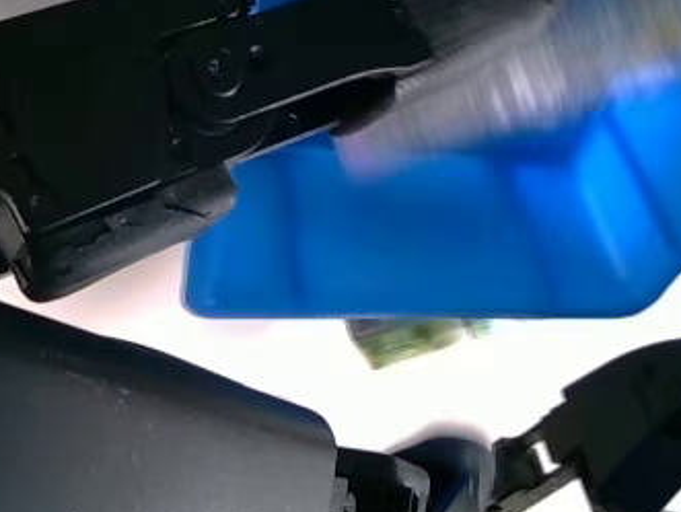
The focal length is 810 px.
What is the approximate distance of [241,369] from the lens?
14.63 inches

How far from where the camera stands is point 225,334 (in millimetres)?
350

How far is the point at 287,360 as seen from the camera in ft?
1.234

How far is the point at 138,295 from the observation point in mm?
315
